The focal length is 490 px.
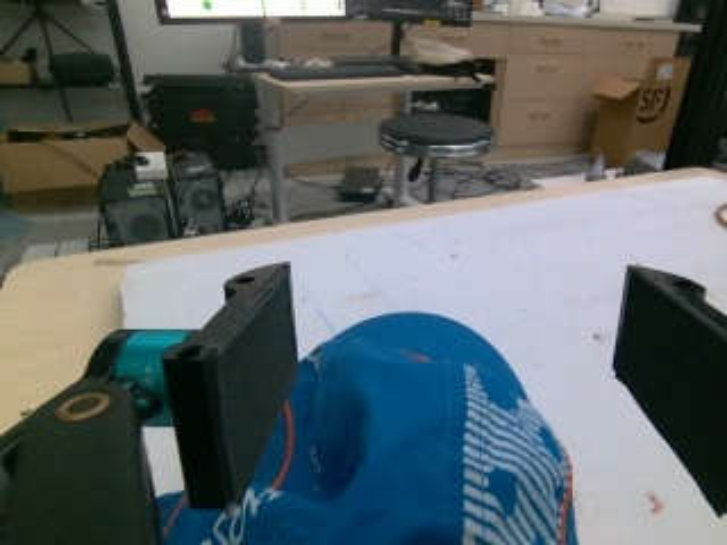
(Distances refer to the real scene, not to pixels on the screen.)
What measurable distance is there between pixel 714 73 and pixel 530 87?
1.746 meters

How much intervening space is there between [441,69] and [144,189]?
1.044 meters

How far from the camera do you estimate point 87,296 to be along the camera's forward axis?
0.432 meters

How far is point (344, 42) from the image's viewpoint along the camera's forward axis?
2.468 metres

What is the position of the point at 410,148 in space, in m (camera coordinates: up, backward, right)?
(0.310, -1.229, 0.119)

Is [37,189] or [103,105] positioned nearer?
[37,189]

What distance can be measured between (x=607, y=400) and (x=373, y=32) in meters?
2.541

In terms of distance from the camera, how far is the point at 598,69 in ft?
9.755

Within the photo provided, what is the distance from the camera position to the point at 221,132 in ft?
9.004

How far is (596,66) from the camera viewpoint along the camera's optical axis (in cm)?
296.1

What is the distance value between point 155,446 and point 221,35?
9.936 feet

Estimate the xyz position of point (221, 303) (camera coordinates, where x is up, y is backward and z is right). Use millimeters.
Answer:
(-24, -392, -108)

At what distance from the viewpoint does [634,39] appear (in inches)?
116.55

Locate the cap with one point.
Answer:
[428, 443]

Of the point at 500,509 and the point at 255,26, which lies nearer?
the point at 500,509

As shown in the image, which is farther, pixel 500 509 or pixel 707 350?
pixel 500 509

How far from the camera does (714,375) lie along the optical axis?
0.228ft

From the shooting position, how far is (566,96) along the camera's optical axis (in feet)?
9.819
